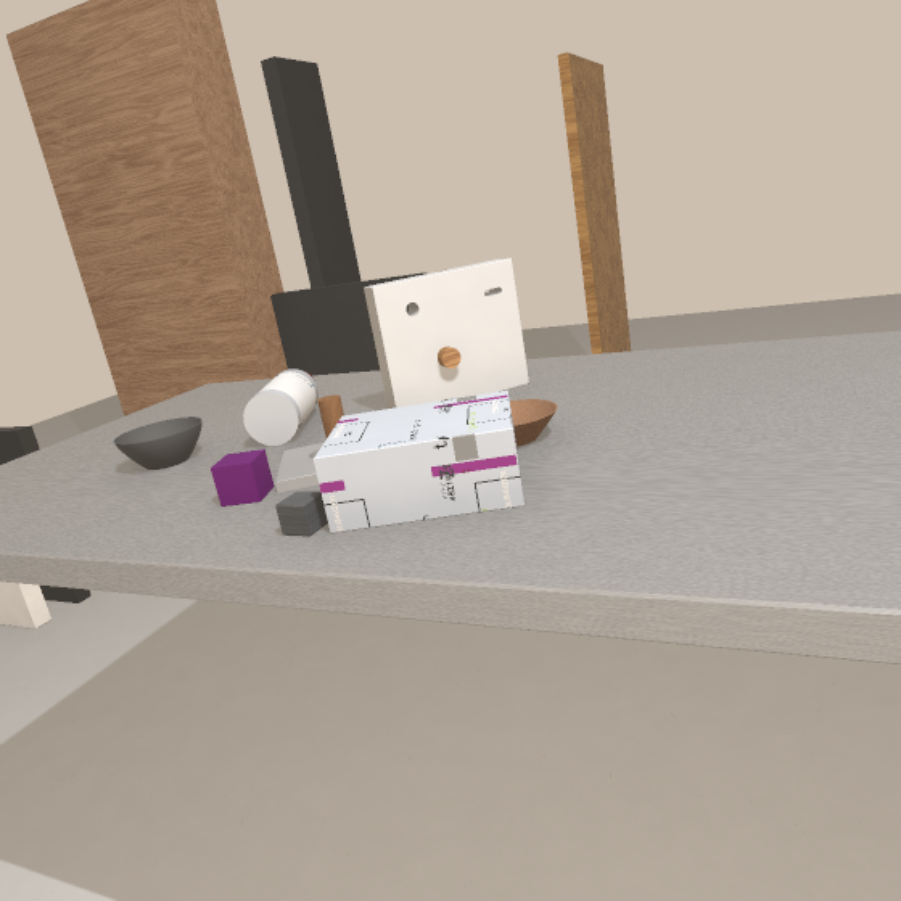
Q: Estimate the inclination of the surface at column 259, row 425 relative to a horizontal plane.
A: Approx. 90 degrees.
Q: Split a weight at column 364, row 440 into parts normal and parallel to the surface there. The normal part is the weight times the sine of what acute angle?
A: Approx. 90 degrees.
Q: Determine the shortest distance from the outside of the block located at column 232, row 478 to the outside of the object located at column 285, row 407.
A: Approx. 138 mm.
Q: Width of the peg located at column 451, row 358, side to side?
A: Approx. 23 mm.
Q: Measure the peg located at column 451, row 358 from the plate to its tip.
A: Approx. 13 mm.
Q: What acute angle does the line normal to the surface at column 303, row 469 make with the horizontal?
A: Approx. 89 degrees.
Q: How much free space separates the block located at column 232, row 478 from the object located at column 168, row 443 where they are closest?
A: Approx. 138 mm.
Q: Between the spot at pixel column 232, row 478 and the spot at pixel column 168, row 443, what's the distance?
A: Approx. 178 mm.
